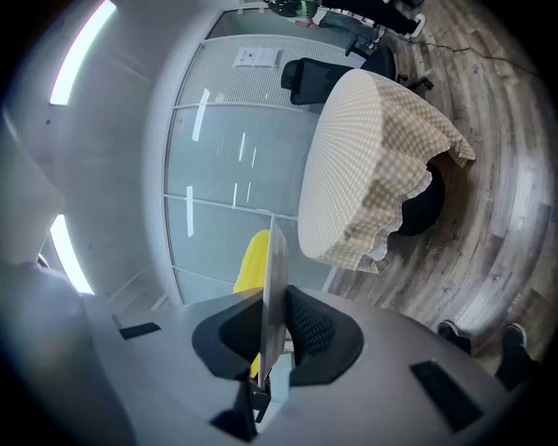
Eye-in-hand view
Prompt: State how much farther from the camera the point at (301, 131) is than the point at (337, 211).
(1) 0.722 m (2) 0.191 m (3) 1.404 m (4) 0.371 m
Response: (1) 0.722 m

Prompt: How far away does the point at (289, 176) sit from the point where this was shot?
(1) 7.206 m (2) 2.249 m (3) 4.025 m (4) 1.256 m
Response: (4) 1.256 m

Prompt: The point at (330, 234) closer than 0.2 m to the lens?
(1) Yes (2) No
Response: (2) No

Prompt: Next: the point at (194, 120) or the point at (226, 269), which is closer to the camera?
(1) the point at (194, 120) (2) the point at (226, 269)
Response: (1) the point at (194, 120)

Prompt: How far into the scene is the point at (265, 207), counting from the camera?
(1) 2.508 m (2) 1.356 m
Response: (2) 1.356 m

